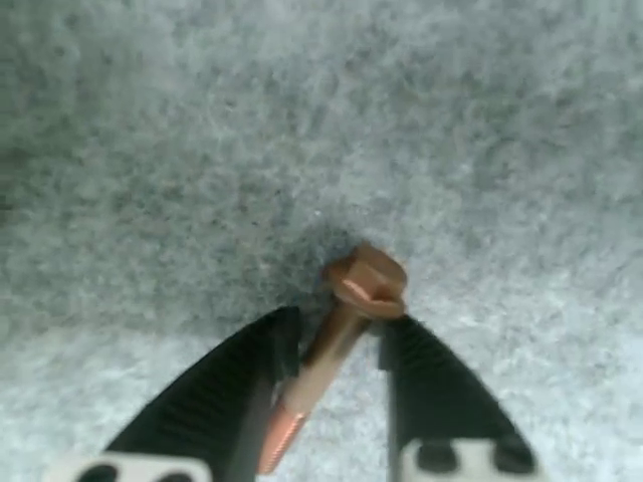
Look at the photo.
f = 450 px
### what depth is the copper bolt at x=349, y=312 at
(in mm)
112 mm

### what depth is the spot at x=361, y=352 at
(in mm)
126 mm

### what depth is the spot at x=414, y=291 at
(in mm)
121 mm

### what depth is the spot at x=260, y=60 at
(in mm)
92 mm

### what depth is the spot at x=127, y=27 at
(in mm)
87 mm

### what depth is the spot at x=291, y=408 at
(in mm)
121 mm

